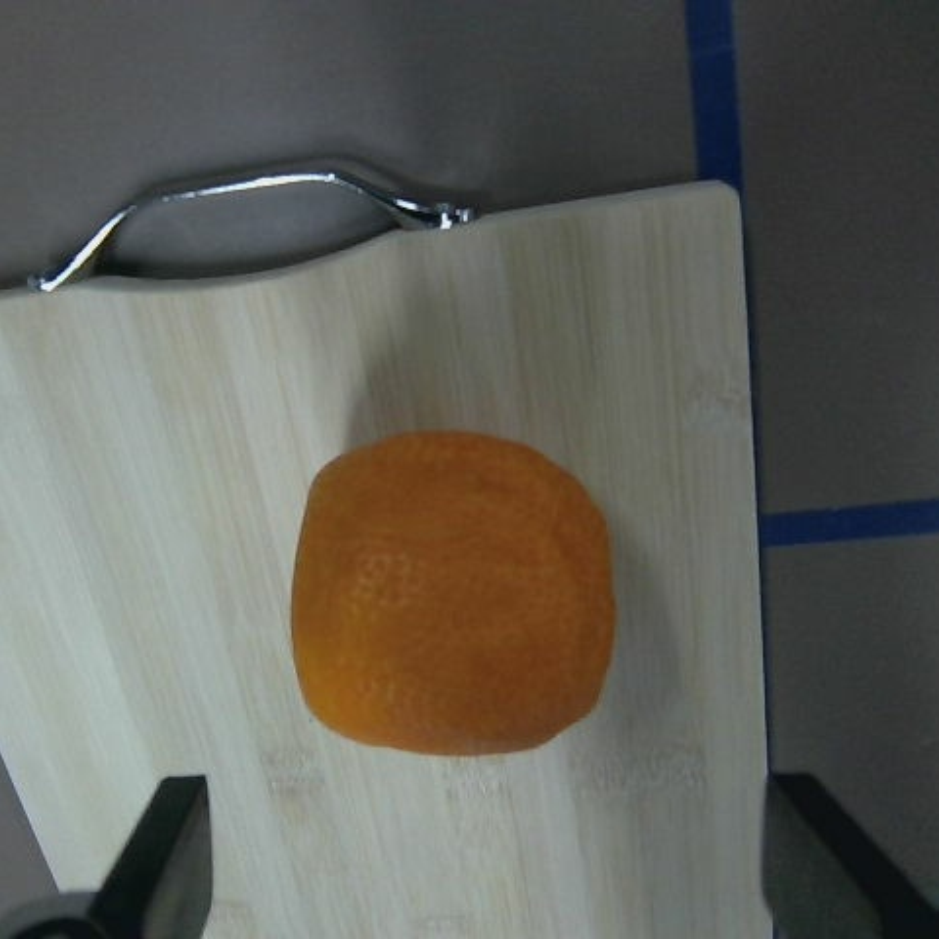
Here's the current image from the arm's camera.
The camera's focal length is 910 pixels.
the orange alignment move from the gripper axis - left: 0.004 m, then up: 0.029 m
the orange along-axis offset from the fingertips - 0.016 m
